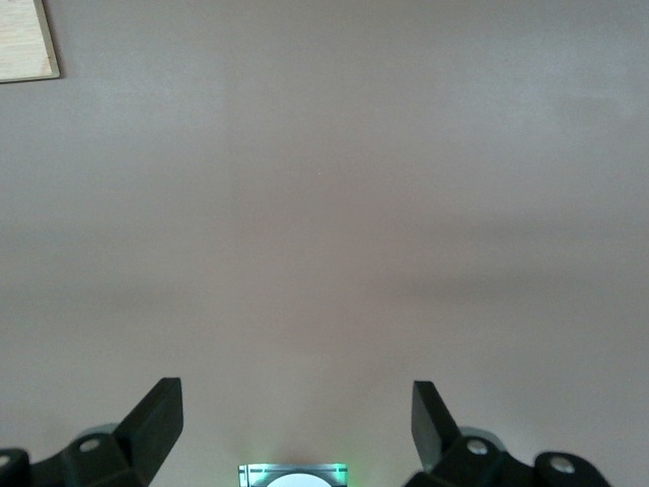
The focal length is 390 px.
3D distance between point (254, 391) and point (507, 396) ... 43.7 cm.
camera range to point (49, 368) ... 64.6 cm.
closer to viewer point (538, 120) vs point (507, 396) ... Point (538, 120).
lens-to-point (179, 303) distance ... 61.9 cm.
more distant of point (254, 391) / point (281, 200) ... Point (254, 391).
